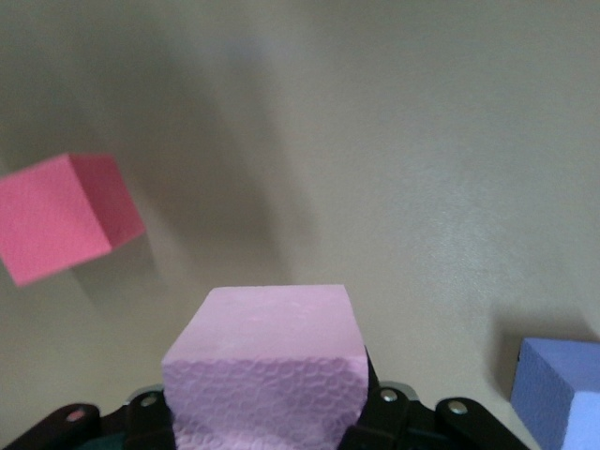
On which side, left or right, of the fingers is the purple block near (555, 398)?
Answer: right
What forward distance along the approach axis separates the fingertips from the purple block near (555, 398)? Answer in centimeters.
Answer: 5.3 cm
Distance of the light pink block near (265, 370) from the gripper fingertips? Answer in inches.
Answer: 2.3 in
